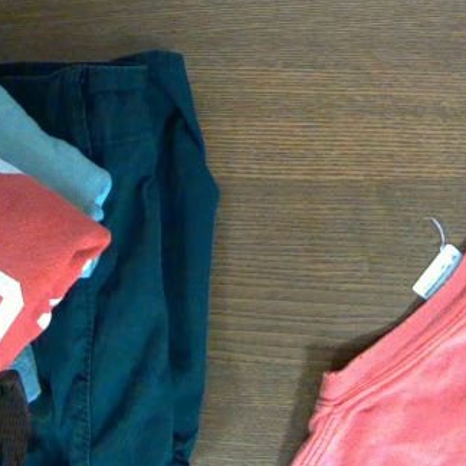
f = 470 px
To align with the gripper, the dark navy garment at (120, 347) must be shifted in the image frame to the right.
For the white tag to get to the dark navy garment at (120, 347), it must be dragged across the image to the left.
For the dark navy garment at (120, 347) versus the white tag in the camera frame, the vertical direction is down.
